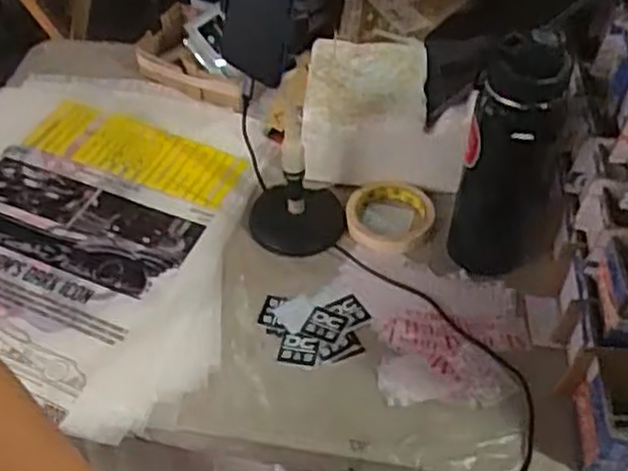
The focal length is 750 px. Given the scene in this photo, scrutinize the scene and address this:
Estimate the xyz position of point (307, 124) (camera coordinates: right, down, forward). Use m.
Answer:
(-0.008, -0.129, 0.877)

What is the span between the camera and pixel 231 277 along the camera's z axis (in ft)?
2.748

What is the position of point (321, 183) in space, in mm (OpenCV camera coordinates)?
(9, -64, 932)

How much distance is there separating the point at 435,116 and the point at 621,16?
0.208m

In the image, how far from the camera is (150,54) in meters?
1.055

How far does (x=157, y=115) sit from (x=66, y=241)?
26.9 cm

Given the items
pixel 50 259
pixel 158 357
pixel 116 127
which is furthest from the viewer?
pixel 116 127

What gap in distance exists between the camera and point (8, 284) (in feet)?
2.629

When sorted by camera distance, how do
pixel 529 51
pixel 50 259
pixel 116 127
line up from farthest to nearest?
1. pixel 116 127
2. pixel 50 259
3. pixel 529 51

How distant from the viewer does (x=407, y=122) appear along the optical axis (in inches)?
32.94

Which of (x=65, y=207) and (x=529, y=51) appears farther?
(x=65, y=207)

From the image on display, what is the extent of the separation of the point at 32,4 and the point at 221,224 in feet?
6.104

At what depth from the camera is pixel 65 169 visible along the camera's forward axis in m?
0.931

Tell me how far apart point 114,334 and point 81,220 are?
18.0cm

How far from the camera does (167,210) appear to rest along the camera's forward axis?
896 mm

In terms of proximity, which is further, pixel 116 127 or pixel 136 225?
pixel 116 127

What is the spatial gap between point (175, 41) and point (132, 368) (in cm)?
53.0

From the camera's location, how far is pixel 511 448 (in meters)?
0.693

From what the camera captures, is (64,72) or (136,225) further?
(64,72)

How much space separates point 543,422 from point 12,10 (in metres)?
2.166

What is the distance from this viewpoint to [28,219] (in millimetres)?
873

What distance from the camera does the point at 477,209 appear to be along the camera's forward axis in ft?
3.004

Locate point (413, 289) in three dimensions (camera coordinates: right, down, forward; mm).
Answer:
(107, 58, 828)
